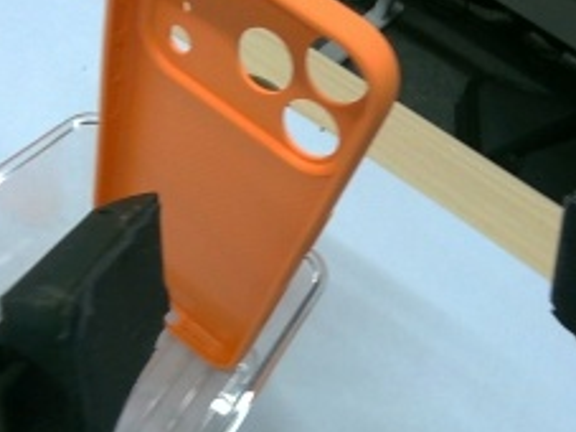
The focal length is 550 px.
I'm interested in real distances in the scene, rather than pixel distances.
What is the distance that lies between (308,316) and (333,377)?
0.029m

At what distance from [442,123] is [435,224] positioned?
48.78 inches

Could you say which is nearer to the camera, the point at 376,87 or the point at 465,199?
the point at 376,87

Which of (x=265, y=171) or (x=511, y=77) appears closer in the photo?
(x=265, y=171)

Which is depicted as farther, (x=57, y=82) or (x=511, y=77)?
(x=511, y=77)

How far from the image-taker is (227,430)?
20.8 cm

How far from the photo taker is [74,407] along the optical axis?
6.8 cm

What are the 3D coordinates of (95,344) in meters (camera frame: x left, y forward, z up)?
(0.024, 0.070, -0.016)

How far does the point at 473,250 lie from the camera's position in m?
0.308

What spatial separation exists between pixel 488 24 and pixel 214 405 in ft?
6.436

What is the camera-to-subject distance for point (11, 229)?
0.233 m

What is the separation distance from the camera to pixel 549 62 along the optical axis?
1.854 meters

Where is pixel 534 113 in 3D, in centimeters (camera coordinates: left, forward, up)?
(-38.1, 83.0, 15.9)

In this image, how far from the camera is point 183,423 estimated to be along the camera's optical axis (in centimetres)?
20.6

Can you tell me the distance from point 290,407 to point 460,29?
1827 millimetres

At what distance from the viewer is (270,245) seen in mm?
165

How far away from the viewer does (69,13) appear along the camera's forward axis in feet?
1.057

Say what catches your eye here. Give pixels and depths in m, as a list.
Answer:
- orange phone case (232, 128): 0.147 m
